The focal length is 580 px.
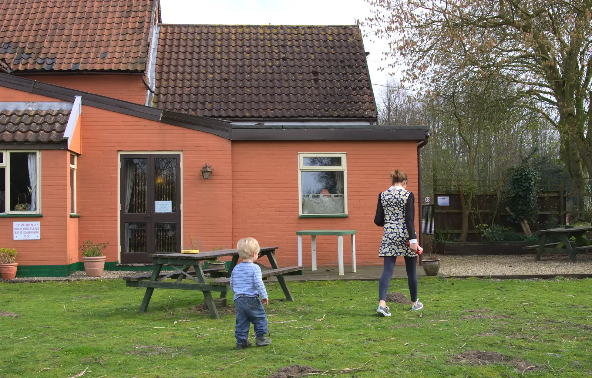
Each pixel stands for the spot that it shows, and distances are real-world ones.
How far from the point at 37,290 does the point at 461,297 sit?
21.6 ft

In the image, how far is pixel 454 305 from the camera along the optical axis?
7250 millimetres

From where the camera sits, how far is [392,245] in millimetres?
6762

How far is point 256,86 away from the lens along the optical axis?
15.6m

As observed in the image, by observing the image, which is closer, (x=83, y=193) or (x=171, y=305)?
(x=171, y=305)

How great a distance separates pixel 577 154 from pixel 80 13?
15.7 m

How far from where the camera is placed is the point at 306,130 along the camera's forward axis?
12055mm

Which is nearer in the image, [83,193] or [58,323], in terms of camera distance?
[58,323]

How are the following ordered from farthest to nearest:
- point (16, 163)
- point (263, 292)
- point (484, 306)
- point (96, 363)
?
1. point (16, 163)
2. point (484, 306)
3. point (263, 292)
4. point (96, 363)

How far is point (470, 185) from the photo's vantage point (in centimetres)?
1672

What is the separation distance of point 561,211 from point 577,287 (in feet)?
29.0

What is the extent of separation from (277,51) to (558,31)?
7.59m

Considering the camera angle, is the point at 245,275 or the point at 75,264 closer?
the point at 245,275

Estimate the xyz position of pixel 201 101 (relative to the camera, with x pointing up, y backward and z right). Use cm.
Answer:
(226, -1495, -245)

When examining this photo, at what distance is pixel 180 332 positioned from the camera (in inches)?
226

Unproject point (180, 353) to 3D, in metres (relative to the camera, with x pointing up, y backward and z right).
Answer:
(-1.39, -4.86, -0.97)

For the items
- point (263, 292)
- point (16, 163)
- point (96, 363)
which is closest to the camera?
point (96, 363)

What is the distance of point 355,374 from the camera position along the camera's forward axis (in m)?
4.14

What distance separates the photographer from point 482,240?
17.0 meters

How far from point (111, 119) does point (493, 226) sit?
36.2 feet

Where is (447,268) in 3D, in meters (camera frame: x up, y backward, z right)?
(-1.73, -12.54, 3.30)

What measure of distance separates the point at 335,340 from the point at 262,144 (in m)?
7.37

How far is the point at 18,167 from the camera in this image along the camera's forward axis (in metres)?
10.9
